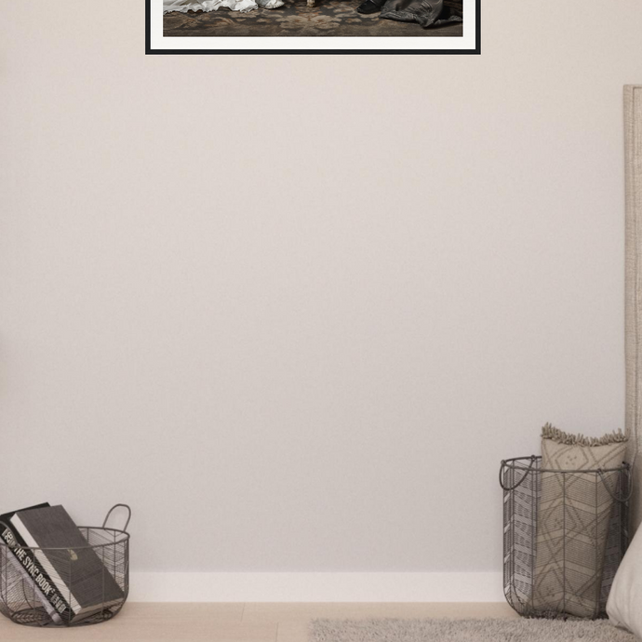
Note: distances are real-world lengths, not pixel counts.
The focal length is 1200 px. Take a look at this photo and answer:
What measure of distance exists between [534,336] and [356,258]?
1.67 feet

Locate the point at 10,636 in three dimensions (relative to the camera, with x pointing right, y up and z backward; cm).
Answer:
(-73, -74, -289)

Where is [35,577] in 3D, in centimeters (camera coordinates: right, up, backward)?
(-68, -61, -292)

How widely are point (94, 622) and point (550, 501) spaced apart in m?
1.15

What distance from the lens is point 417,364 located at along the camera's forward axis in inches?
125

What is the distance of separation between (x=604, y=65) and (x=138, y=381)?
1480mm

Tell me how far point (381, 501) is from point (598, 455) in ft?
1.91

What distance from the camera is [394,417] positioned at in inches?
125

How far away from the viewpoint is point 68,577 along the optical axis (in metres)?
2.94

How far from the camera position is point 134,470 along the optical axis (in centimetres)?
318

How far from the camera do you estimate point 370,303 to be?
316cm

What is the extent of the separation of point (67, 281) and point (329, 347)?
28.0 inches

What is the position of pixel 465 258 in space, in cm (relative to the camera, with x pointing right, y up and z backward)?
(38, 17, -315)

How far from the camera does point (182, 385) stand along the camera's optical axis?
3170mm

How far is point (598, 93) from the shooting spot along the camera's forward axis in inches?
123

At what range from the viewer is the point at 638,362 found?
3102 millimetres

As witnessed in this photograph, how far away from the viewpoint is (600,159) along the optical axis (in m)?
3.13

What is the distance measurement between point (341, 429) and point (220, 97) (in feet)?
3.05
